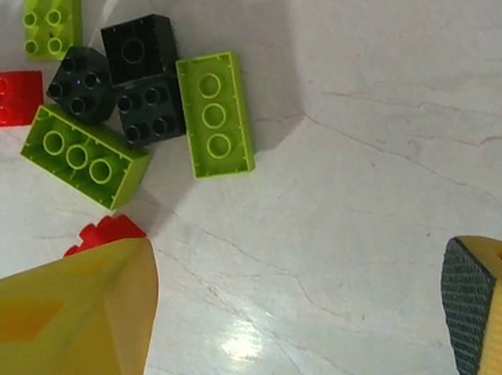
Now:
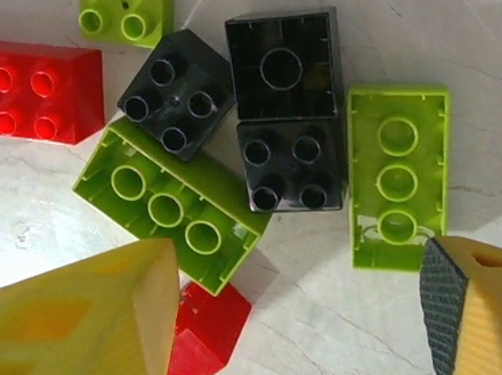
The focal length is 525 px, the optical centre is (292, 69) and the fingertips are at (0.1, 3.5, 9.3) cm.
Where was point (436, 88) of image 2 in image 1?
[223, 51]
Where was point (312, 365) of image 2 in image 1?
[191, 275]
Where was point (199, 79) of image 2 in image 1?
[92, 68]
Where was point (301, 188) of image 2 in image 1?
[152, 122]
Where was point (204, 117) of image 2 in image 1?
[93, 88]
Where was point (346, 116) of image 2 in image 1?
[177, 76]
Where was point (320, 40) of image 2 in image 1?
[152, 30]
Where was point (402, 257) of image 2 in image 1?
[225, 165]
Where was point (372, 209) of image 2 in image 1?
[201, 136]
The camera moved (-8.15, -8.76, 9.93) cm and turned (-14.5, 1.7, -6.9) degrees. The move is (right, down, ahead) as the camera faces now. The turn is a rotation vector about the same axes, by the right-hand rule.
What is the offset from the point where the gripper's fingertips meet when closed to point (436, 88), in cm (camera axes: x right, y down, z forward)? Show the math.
In image 1: (223, 51)
Lens distortion: small
Corrected for the turn = (223, 51) rotated by (14.5, -1.7, 6.9) degrees = (215, -96)
Parallax in x = 215 - 436 = -221 px
Pixels from centre = 215 - 292 = -77 px
Depth = (focal length * move right - pixels from centre * move ahead) / parallax = (525 * (-8.15) - (-77) * 9.93) / (-221) = (-4278.75 - (-764.61)) / (-221) = -3514.14 / (-221) = 15.9 cm
Right of the camera = (x - centre x) * depth / focal length = (436 - 292) * 15.9 / 525 = 4.4 cm
Down from the camera = (y - centre y) * depth / focal length = (88 - 69) * 15.9 / 525 = 0.6 cm
Offset = (right, down, depth) - fingertips = (4.4, 0.6, 15.9) - (0.1, 3.5, 9.3) = (4.3, -2.9, 6.6) cm
Between the fingers? no
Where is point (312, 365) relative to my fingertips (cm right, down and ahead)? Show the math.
In image 1: (191, 275)
Lens distortion: small
Corrected for the turn = (191, 275) rotated by (14.5, -1.7, 6.9) degrees = (166, 120)
Parallax in y = 120 - 365 = -245 px
Pixels from centre = 120 - 69 = 51 px
Depth = (focal length * move down - pixels from centre * move ahead) / parallax = (525 * (-8.76) - 51 * 9.93) / (-245) = (-4599 - 506.43) / (-245) = -5105.43 / (-245) = 20.8 cm
Right of the camera = (x - centre x) * depth / focal length = (312 - 292) * 20.8 / 525 = 0.8 cm
Down from the camera = (y - centre y) * depth / focal length = (365 - 69) * 20.8 / 525 = 11.7 cm
Offset = (right, down, depth) - fingertips = (0.8, 11.7, 20.8) - (0.1, 3.5, 9.3) = (0.7, 8.2, 11.5) cm
Between the fingers? no
